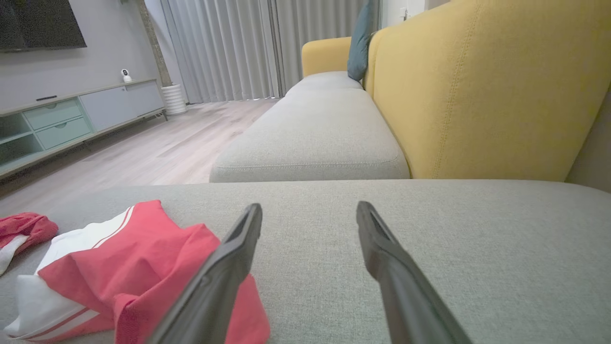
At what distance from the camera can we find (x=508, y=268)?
0.232m

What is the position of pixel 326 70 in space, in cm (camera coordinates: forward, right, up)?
(259.8, 23.3, 134.1)

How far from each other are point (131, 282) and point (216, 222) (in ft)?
0.557

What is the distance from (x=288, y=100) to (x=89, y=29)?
2633 millimetres

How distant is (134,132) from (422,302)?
3.241m

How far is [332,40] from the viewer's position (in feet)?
8.317

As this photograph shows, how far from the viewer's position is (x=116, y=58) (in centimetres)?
261.8

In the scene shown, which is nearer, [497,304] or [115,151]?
[497,304]

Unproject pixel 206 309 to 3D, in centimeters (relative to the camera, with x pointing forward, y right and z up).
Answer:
(6.2, -2.6, -3.1)

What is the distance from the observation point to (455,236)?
0.276 meters

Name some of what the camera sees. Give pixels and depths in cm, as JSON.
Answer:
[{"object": "garment", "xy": [133, 263], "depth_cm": 17.6}]

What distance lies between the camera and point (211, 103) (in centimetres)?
372.7

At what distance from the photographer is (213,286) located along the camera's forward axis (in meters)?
0.068

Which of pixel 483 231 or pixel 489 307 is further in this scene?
pixel 483 231

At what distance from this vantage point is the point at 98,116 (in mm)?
2055

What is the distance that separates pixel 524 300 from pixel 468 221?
0.113 metres

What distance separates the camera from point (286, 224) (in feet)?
1.062

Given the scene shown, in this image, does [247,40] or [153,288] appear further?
[247,40]
